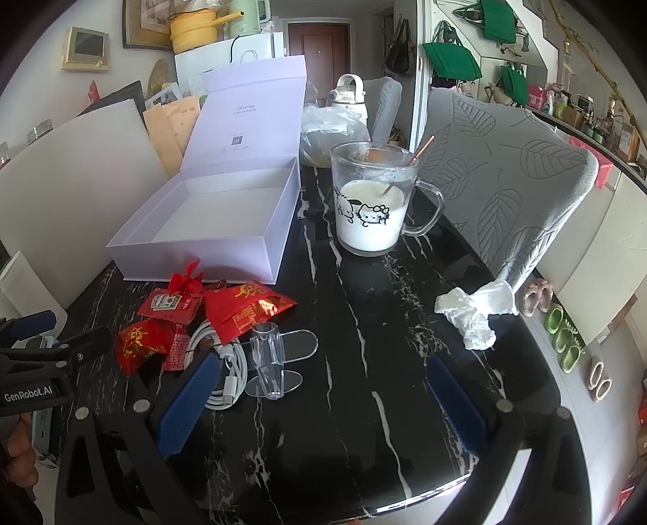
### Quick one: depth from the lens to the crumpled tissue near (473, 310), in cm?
19.0 cm

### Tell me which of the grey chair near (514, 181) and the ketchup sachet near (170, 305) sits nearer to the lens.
the ketchup sachet

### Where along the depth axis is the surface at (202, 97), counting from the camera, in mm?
530 mm

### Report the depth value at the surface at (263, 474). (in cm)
12.9 cm

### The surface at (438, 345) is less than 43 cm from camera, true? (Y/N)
Y

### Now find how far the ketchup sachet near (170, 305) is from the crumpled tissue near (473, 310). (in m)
0.275 m

